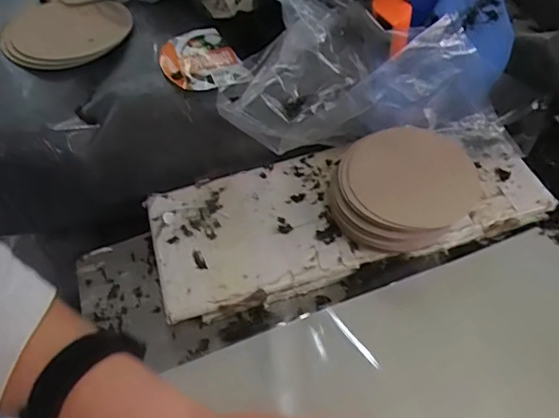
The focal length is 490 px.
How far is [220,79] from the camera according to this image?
57.4 centimetres

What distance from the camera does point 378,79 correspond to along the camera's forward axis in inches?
20.69

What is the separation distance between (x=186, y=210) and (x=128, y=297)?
0.120 meters

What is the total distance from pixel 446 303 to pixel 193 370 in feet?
0.850

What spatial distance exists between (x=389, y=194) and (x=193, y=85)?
0.259 meters

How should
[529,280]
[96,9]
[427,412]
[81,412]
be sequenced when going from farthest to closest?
[96,9] → [529,280] → [427,412] → [81,412]

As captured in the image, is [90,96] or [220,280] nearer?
[220,280]

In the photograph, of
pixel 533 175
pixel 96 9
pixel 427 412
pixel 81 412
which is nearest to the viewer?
pixel 81 412

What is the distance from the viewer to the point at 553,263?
0.516 meters

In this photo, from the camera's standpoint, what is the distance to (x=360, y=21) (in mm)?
575

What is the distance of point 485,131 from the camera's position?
608mm

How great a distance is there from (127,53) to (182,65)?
9.1cm

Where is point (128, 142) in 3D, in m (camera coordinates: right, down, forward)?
(-0.179, -0.079, 0.583)

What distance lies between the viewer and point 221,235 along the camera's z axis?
566 millimetres

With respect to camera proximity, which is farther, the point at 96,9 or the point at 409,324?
the point at 96,9

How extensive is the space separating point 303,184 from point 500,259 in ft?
0.771

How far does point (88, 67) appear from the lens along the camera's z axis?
646 mm

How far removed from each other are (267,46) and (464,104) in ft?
0.789

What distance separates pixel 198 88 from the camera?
0.574m

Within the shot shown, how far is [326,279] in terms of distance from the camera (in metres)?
0.530

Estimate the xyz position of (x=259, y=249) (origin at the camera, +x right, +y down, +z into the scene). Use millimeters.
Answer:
(-22, 45, 544)

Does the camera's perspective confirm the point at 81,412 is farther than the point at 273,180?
No

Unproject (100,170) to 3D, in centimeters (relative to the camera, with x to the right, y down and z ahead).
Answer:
(-21.7, -4.7, 59.4)
